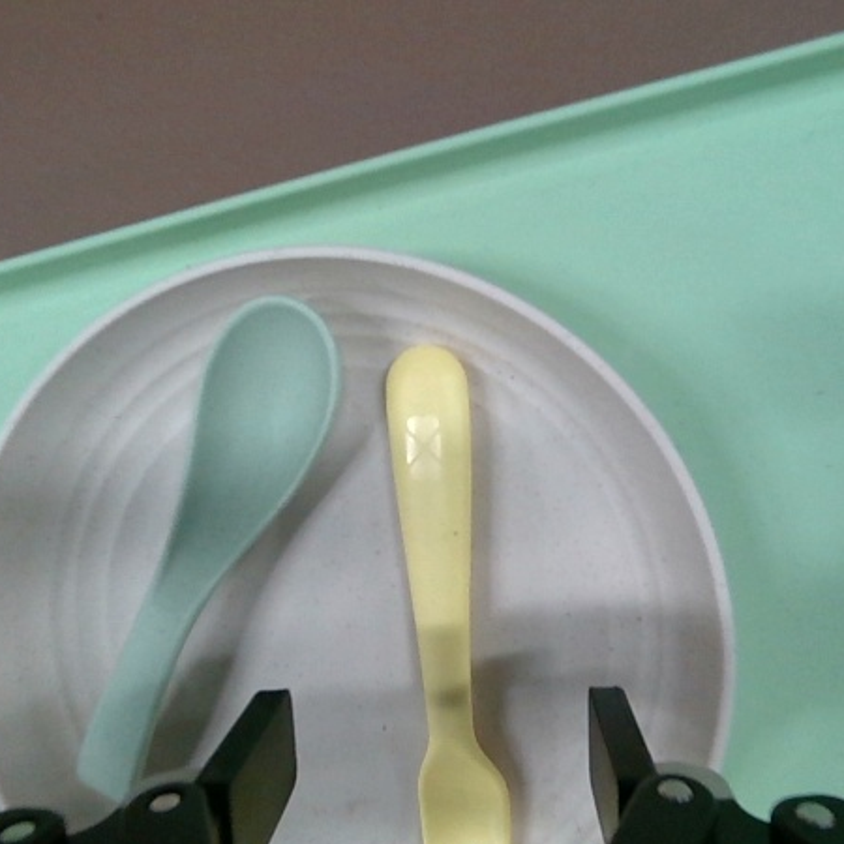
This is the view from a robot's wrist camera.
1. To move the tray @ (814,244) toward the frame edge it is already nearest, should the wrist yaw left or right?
left
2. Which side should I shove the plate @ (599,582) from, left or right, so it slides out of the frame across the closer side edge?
left
